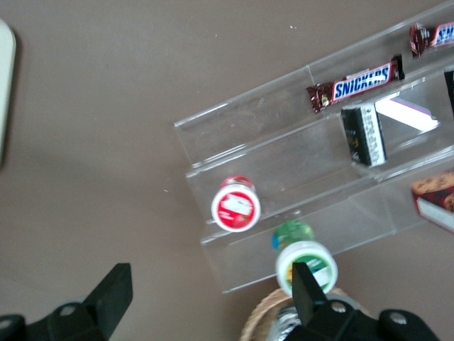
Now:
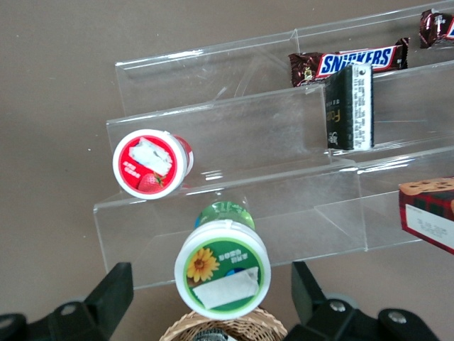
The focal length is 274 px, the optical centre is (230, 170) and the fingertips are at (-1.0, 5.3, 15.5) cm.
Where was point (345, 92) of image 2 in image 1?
[358, 127]
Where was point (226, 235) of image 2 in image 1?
[304, 252]
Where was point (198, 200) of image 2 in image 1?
[270, 222]
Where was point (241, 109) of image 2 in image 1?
[281, 145]
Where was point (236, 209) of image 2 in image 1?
[299, 226]
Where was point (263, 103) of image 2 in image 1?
[297, 137]
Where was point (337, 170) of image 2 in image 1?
[363, 182]
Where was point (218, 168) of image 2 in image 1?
[273, 190]
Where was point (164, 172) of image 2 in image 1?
[248, 213]
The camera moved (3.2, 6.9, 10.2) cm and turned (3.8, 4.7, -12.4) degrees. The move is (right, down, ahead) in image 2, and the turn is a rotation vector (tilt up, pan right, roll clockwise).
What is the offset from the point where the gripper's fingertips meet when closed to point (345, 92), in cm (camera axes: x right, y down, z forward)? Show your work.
Same point in image 1: (358, 127)
Lens distortion: small
With the camera's turn undone = (358, 127) rotated by (-3.8, -4.7, 12.4) degrees = (335, 171)
Shift in y = 171 - 92 = 79 px
Pixels from centre = 171 - 170 = 1 px
Depth = (focal length * move down - pixels from centre * move ahead) / shift = (274 * 6.9 - 1 * 10.2) / 79 = (1890.6 - 10.2) / 79 = 1880.4 / 79 = 23.8 cm
Right of the camera = (x - centre x) * depth / focal length = (345 - 230) * 23.8 / 274 = 10.0 cm
Down from the camera = (y - centre y) * depth / focal length = (92 - 170) * 23.8 / 274 = -6.8 cm
Offset = (right, down, depth) - fingertips = (10.0, -6.8, 23.8) - (-1.0, 5.3, 15.5) = (11.0, -12.1, 8.3) cm
Between the fingers? no
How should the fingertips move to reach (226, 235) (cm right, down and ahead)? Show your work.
Same point in image 1: (304, 252)
Lens distortion: small
With the camera's turn undone = (304, 252) rotated by (-3.8, -4.7, 12.4) degrees = (261, 282)
Shift in y = 282 - 235 = 47 px
Pixels from centre = 282 - 170 = 112 px
Depth = (focal length * move down - pixels from centre * move ahead) / shift = (274 * 6.9 - 112 * 10.2) / 47 = (1890.6 - 1142.4) / 47 = 748.2 / 47 = 15.9 cm
Right of the camera = (x - centre x) * depth / focal length = (226 - 230) * 15.9 / 274 = -0.2 cm
Down from the camera = (y - centre y) * depth / focal length = (235 - 170) * 15.9 / 274 = 3.8 cm
Offset = (right, down, depth) - fingertips = (-0.2, 3.8, 15.9) - (-1.0, 5.3, 15.5) = (0.8, -1.5, 0.4) cm
Between the fingers? maybe
